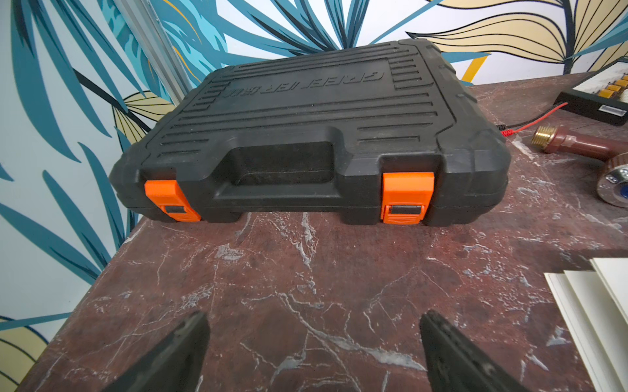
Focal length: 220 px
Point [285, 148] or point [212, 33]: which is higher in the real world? point [212, 33]
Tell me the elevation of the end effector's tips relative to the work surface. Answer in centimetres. 8.5
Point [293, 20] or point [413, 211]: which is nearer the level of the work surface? point [413, 211]
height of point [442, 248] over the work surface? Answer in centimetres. 0.0
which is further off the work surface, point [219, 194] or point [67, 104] point [67, 104]
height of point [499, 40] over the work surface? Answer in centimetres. 5.0
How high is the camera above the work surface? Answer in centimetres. 18.8
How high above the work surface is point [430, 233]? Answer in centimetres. 0.0
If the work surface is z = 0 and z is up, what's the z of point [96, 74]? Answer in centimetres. 12.3
